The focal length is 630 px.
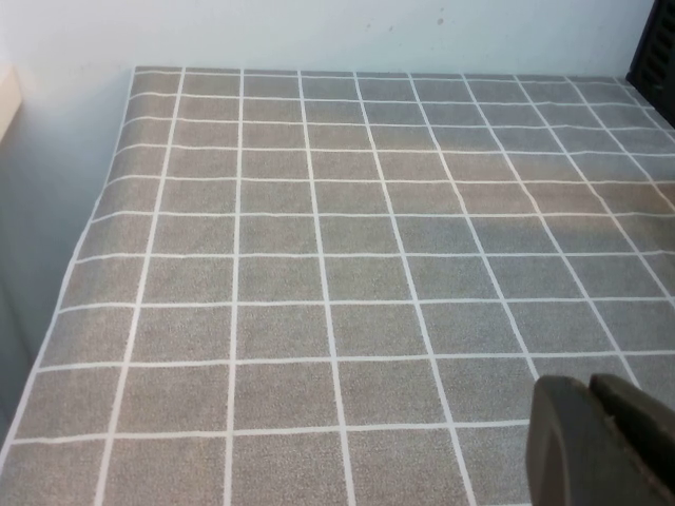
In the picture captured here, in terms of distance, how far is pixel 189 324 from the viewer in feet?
1.084

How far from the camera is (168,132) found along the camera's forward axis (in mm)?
478

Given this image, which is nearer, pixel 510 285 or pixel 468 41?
pixel 510 285

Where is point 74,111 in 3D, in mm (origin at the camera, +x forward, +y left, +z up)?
(581, 234, 136)

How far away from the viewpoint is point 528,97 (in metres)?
0.572

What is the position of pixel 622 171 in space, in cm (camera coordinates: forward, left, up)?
(48.3, -21.8, 6.8)

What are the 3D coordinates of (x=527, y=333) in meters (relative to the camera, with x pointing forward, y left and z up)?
(0.343, -0.104, -0.039)

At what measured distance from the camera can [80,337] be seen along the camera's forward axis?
0.318 metres

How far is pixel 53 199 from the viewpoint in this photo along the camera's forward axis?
2.092ft

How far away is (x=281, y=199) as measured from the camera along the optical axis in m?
0.423

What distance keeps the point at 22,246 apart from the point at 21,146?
12.1 centimetres

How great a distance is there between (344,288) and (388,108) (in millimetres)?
232

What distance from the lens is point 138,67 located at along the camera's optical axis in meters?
0.558

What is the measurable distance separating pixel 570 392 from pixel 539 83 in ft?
1.804

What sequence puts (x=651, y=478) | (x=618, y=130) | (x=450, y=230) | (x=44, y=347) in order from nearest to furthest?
1. (x=651, y=478)
2. (x=44, y=347)
3. (x=450, y=230)
4. (x=618, y=130)

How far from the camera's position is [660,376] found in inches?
12.83

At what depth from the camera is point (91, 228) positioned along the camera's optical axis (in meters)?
0.388

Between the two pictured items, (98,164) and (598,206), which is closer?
(598,206)

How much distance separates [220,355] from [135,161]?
0.192 m

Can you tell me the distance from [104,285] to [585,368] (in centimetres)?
25.7

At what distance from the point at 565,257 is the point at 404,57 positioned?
27.5 centimetres

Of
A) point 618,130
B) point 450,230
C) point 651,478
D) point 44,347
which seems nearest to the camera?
point 651,478
